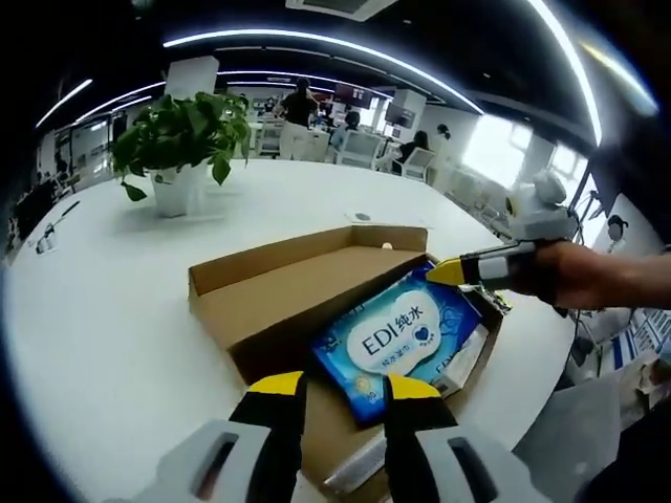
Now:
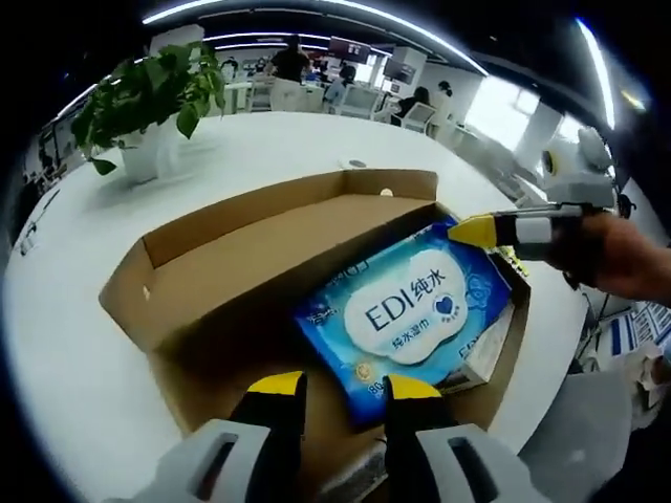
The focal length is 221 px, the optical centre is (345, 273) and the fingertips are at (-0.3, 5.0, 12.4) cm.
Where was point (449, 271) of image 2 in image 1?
[426, 307]
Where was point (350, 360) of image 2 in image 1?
[351, 377]
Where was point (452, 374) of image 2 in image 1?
[434, 383]
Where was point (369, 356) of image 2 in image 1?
[365, 373]
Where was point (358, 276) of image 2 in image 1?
[355, 316]
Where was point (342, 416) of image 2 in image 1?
[345, 418]
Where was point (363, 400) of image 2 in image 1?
[361, 405]
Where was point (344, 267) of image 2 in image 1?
[346, 310]
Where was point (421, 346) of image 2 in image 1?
[404, 365]
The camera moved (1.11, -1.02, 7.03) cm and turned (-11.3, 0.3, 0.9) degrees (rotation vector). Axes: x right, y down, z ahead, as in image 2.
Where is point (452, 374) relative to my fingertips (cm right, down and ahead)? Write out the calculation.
Same point in image 1: (434, 383)
Lens distortion: large, but it has little effect on this depth
Corrected for the turn = (434, 383) rotated by (11.3, -0.3, -0.9) degrees = (428, 331)
Disparity in y = 331 - 374 = -43 px
Pixels from centre = 331 - 273 = 58 px
Depth = (focal length * move down - pixels from centre * move ahead) / disparity = (221 * (-1.02) - 58 * 7.03) / (-43) = (-225.42 - 407.74) / (-43) = -633.16 / (-43) = 14.7 cm
Right of the camera ~ 8.4 cm
Down from the camera ~ 8.0 cm
Offset = (right, down, depth) - fingertips = (8.4, 8.0, 14.7) - (-0.3, 5.0, 12.4) = (8.7, 3.0, 2.3) cm
Between the fingers? no
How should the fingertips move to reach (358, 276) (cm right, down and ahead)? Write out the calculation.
Same point in image 1: (355, 316)
Lens distortion: too large to triangulate
Depth ~ 16.8 cm
Right of the camera = (x - centre x) * depth / focal length = (358 - 345) * 16.8 / 221 = 1.0 cm
Down from the camera = (y - centre y) * depth / focal length = (276 - 273) * 16.8 / 221 = 0.2 cm
Offset = (right, down, depth) - fingertips = (1.0, 0.2, 16.8) - (-0.3, 5.0, 12.4) = (1.3, -4.8, 4.4) cm
Between the fingers? no
